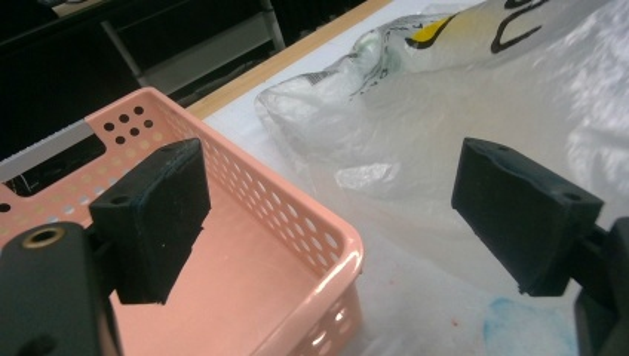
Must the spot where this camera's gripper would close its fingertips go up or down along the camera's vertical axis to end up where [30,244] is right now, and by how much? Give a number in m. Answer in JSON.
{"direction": "down", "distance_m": 0.017}

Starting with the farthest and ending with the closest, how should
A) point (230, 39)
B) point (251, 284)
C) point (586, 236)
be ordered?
1. point (230, 39)
2. point (251, 284)
3. point (586, 236)

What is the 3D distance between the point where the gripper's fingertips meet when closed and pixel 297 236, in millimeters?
98

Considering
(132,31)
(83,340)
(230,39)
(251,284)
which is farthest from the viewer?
(230,39)

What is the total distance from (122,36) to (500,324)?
1662mm

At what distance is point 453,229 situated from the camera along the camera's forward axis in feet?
0.72

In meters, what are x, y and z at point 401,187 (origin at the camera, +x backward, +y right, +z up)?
(-0.254, 0.068, -0.007)

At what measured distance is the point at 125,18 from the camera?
52.99 inches

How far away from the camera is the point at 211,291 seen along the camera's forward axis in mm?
227

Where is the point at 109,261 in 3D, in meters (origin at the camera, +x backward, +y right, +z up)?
(-0.067, -0.043, -0.017)

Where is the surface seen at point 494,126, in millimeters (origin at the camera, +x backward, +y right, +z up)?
(-278, 156, 45)

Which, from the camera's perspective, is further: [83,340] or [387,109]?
[387,109]

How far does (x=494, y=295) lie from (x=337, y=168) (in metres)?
0.15

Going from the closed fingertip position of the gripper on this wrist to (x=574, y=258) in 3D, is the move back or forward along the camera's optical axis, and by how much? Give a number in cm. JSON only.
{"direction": "back", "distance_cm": 3.8}

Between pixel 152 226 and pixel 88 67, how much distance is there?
1694mm

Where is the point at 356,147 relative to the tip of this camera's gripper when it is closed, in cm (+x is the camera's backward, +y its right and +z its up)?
(-19.1, 3.4, 2.4)

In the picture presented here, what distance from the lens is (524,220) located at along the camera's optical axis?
0.08m

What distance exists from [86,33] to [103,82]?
211 mm

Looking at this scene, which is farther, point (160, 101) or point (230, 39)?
point (230, 39)

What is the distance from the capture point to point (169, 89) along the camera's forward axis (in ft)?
5.22

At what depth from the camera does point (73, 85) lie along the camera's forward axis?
141.9cm

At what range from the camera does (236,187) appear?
0.816 ft

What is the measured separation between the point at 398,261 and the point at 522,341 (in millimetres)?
76

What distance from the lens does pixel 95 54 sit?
1.36 meters

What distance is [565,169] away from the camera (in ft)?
0.75

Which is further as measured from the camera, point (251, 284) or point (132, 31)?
point (132, 31)

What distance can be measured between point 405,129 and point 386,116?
1.14 inches
